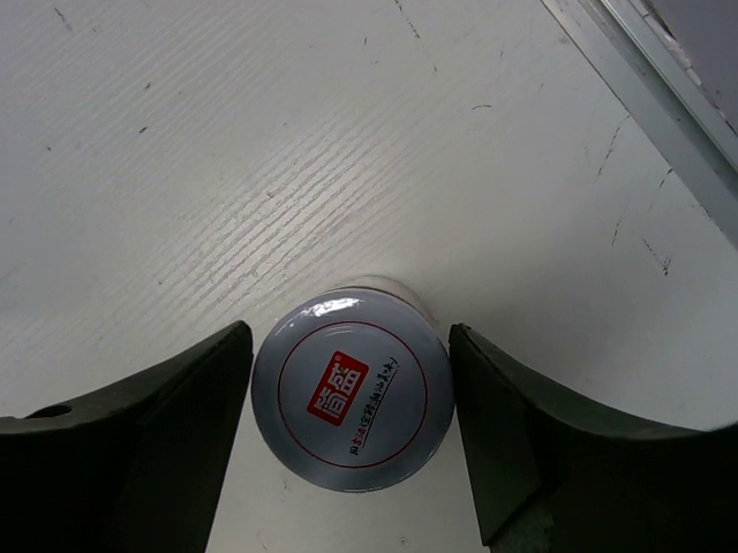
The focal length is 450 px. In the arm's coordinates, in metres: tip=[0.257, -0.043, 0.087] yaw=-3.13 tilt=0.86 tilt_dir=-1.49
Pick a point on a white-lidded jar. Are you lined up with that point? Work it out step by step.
White-lidded jar: at (352, 391)
Where the gripper would land if it went straight down: (350, 333)
Gap right in the picture ≈ 0.004 m
Gap up in the picture ≈ -0.013 m
Picture right, in the arm's axes = (cos(yaw), sin(yaw)) = (cos(-3.13), sin(-3.13)) = (-1.000, -0.012)
Picture up, in the arm's axes = (-sin(yaw), cos(yaw)) = (0.012, -1.000)
Move = gap right × picture right + gap up × picture up = 0.004 × (-1.000, -0.012) + (-0.013) × (0.012, -1.000) = (-0.004, 0.013) m
Goal = tip + move = (0.257, -0.043) + (-0.004, 0.013) = (0.253, -0.030) m
Length of the move = √((-0.004)² + 0.013²) = 0.014 m
Lined up (within 0.02 m)? 0.014 < 0.02, so yes
